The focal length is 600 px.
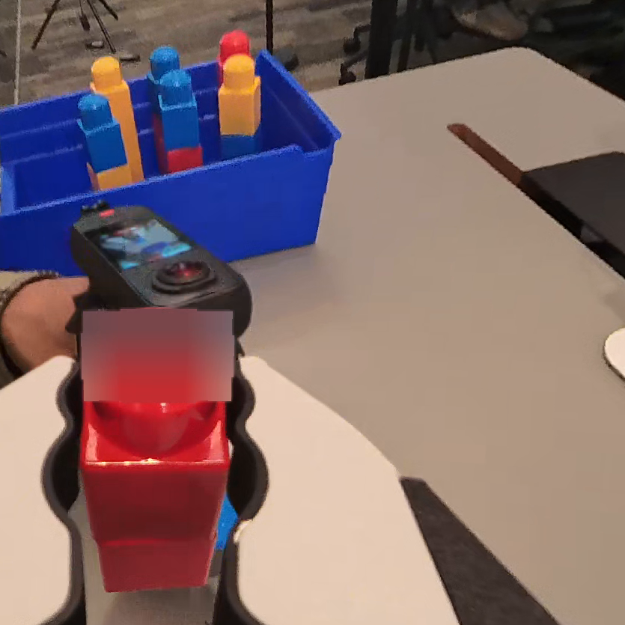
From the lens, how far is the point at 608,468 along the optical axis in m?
0.413

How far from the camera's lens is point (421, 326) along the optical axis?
0.507 meters

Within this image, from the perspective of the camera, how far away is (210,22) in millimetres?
3511

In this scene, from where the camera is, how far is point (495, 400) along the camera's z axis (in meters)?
0.451

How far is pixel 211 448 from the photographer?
4.61 inches

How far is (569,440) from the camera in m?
0.427

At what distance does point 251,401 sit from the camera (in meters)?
0.111
